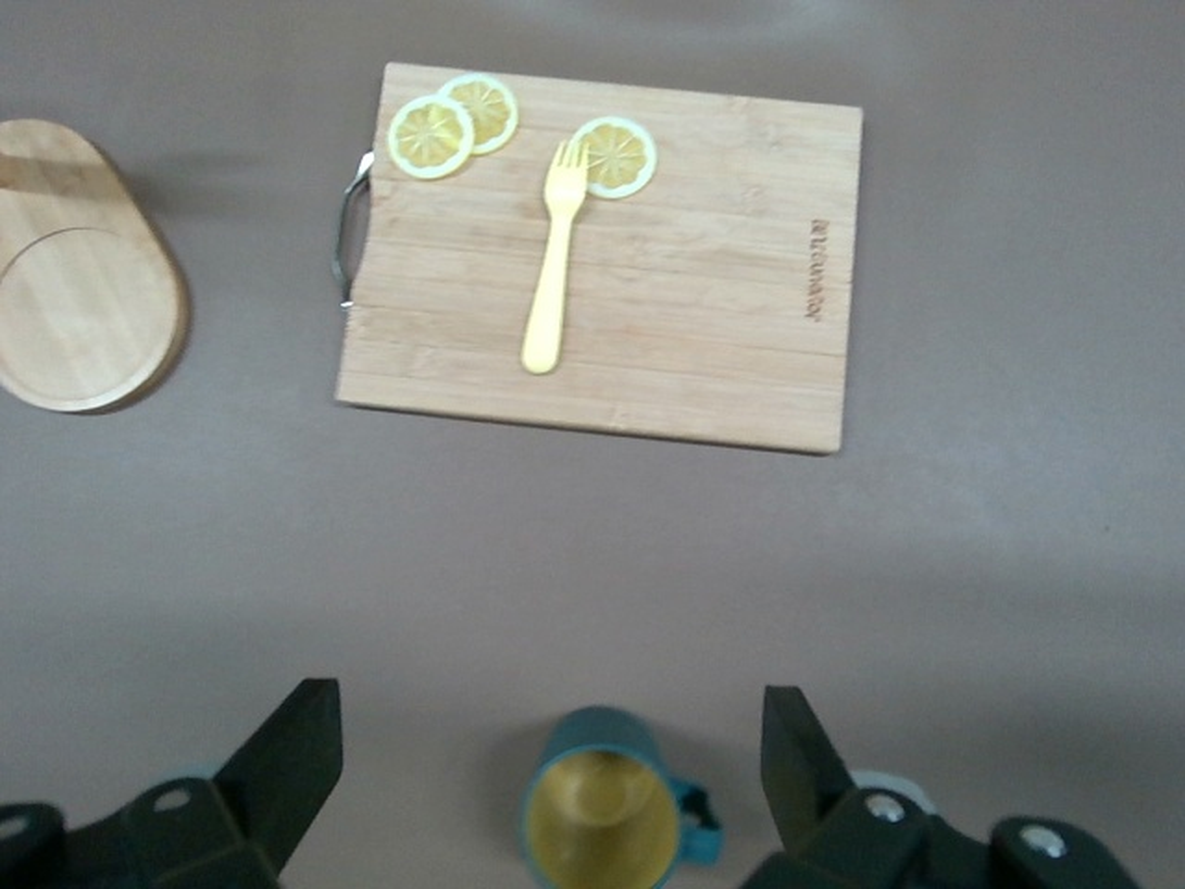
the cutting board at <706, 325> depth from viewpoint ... 18.6 in
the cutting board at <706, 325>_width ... 12.7 in
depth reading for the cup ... 16.4 in
